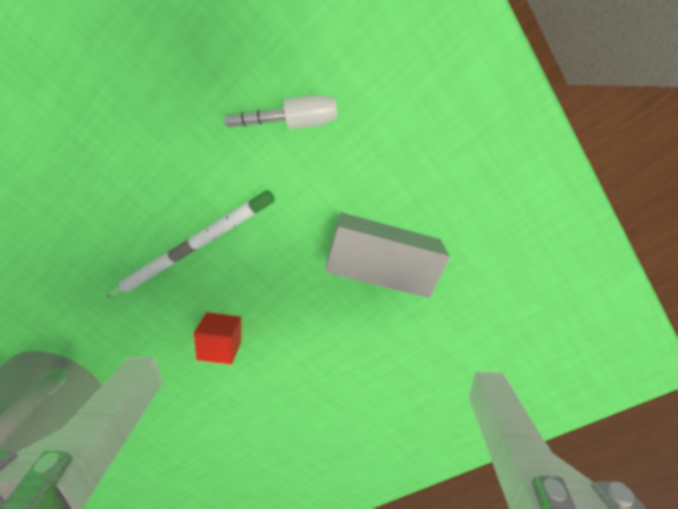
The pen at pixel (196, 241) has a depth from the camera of 18.5 cm.
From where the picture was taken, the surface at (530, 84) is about 15.0 cm away.
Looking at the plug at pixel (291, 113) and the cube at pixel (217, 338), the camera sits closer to the plug.
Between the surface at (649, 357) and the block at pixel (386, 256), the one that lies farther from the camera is the surface at (649, 357).
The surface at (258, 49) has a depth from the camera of 14.7 cm.
